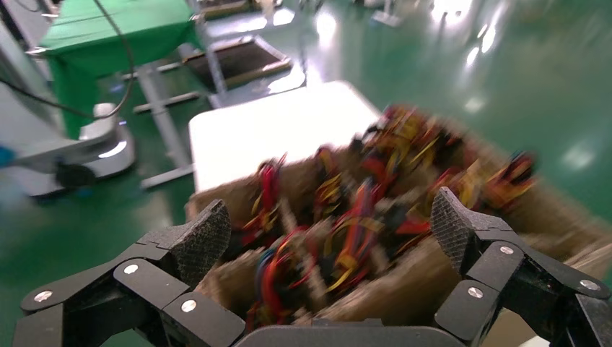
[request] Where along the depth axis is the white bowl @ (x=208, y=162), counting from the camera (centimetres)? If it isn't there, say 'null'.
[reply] null
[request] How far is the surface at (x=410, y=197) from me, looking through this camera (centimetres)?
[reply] 41.5
